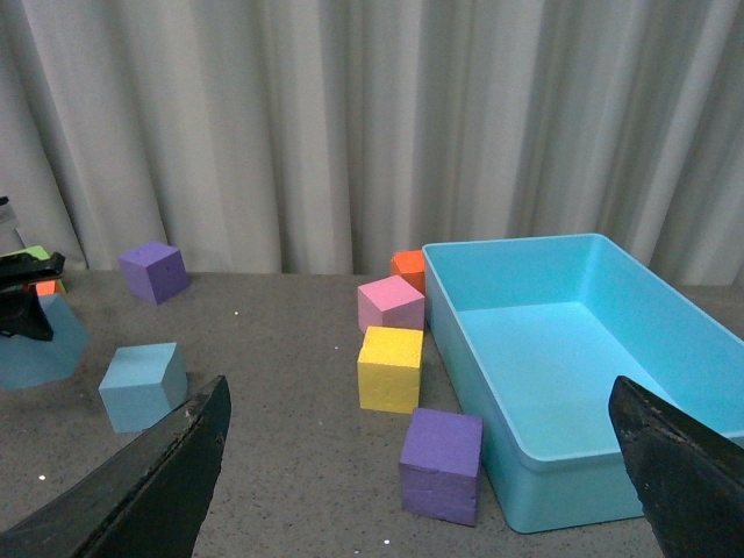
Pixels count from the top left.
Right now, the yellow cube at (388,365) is 34.3 centimeters from the gripper tips.
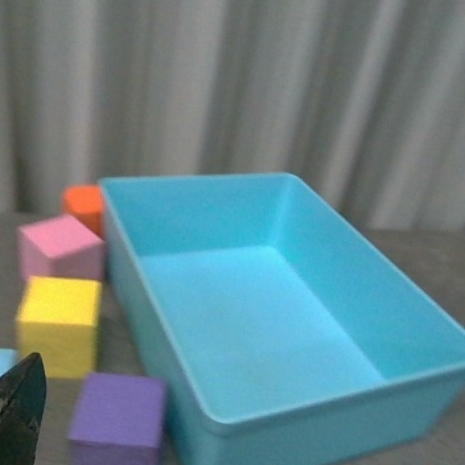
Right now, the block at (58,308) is 35.5 centimeters from the gripper tips.
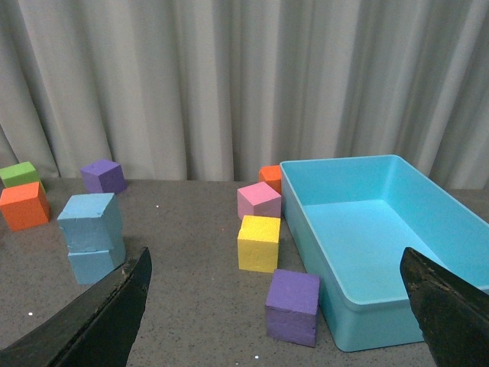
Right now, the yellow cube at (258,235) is 35.0 centimeters from the gripper tips.
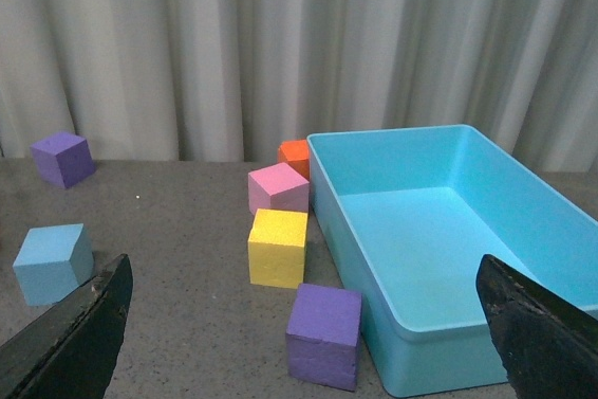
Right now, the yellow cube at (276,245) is 34.3 centimeters from the gripper tips.
